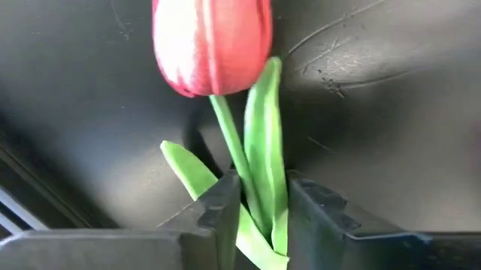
hand move to the dark red tulip near (212, 45) (mm; use signs: + is right and up and forward)	-18, 56, -28
